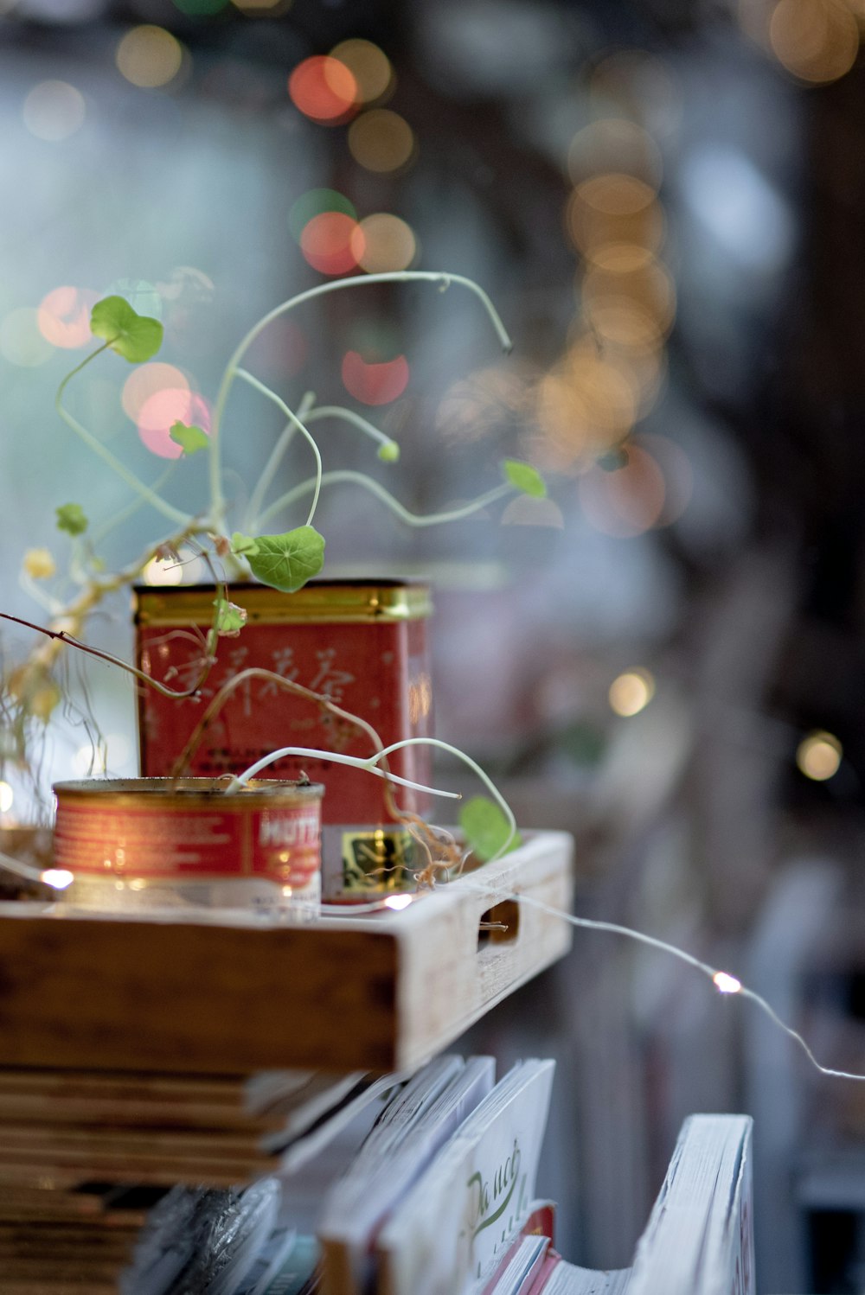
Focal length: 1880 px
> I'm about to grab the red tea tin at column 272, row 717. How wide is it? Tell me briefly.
I'd put it at 7.9 cm.
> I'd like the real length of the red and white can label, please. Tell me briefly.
I'd guess 7.4 cm.
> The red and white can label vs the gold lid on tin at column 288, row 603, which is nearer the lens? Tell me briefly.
The red and white can label sits closer.
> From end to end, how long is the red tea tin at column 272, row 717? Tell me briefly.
It comes to about 11.4 cm.
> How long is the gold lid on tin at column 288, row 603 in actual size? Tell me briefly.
About 9.8 cm, I think.
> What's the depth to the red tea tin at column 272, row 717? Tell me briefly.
Around 61.5 cm.
